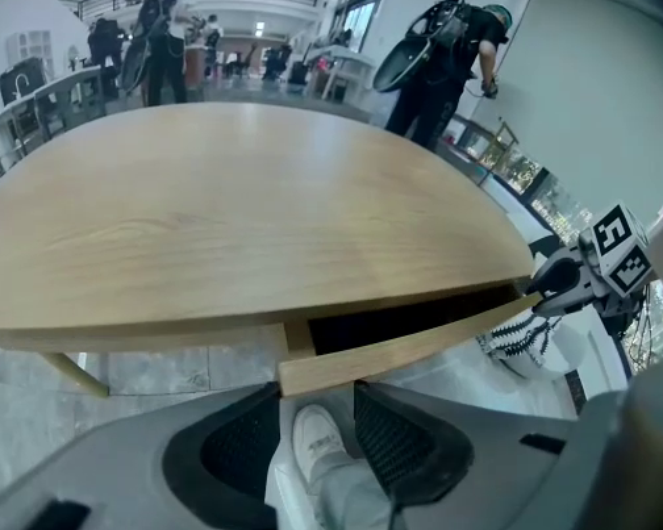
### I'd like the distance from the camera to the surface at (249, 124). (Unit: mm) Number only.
227

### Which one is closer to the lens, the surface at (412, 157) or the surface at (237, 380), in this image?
surface at (412, 157)

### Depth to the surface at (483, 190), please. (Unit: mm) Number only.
1416

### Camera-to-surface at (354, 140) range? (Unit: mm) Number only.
288

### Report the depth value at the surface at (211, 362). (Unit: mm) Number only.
400

